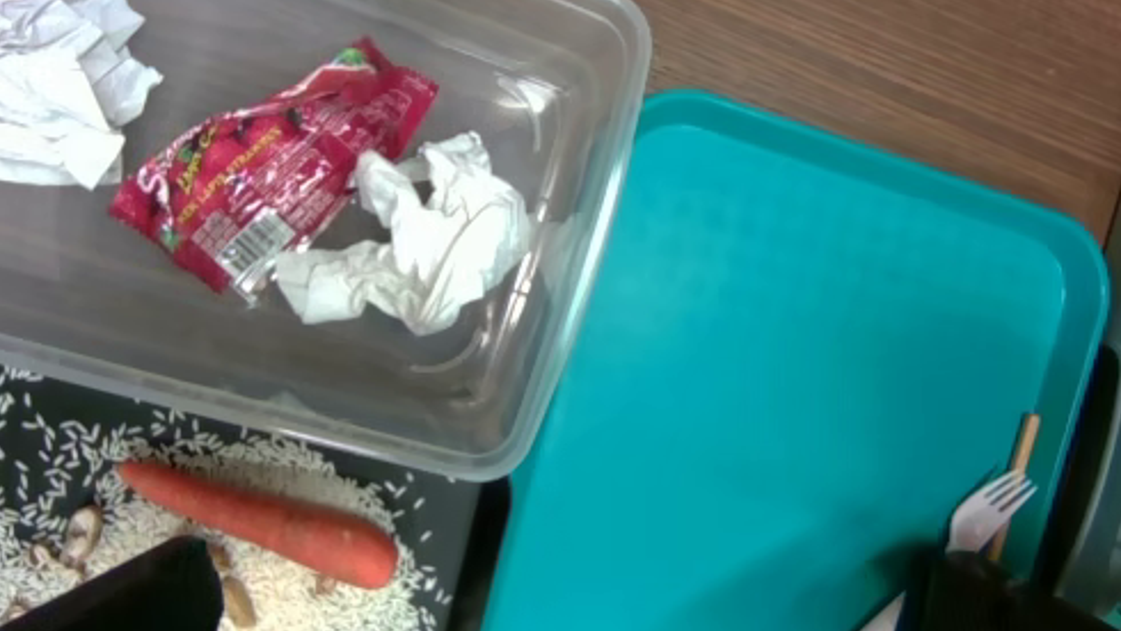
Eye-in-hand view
### To slide the red wrapper toward the centre of the photo, which side of it should I push, right or left? Format: JSON
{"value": "left"}

### Seen through the front of a slide of this image, which side holds the teal tray located at x=849, y=305, right or left? Format: JSON
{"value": "right"}

